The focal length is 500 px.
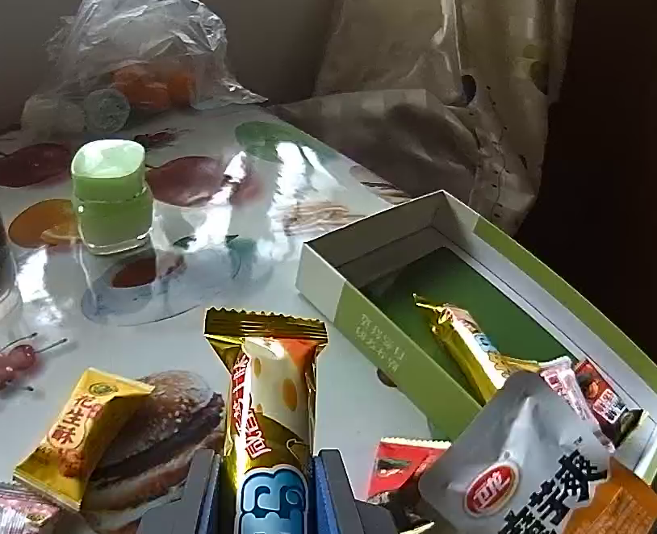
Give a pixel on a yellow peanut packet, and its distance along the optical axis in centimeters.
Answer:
[84,424], 19.4 centimeters

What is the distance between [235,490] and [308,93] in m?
0.77

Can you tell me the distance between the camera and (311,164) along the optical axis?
452 millimetres

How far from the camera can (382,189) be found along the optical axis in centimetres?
43.8

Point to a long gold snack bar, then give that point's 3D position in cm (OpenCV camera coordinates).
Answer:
(269, 525), at (-1.2, 5.5, 9.5)

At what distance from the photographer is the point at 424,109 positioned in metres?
0.68

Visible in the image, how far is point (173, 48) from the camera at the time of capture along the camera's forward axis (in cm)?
42.0

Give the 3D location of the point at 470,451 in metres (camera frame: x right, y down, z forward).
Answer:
(0.045, 0.055, 0.141)

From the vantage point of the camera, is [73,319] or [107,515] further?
[73,319]

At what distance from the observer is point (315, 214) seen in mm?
389

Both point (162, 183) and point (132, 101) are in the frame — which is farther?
point (132, 101)

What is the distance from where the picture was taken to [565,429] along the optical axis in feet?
0.43

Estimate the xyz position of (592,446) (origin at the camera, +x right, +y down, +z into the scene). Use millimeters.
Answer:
(80, 49, 126)

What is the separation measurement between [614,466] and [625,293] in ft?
3.06

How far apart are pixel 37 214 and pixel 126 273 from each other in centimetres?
10.8

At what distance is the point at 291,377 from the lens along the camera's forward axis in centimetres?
12.4

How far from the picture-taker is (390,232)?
361 millimetres

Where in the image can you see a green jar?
(110, 198)

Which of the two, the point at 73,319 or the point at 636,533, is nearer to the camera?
the point at 636,533

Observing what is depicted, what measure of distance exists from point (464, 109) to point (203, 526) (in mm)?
701

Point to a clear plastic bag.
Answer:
[136, 33]
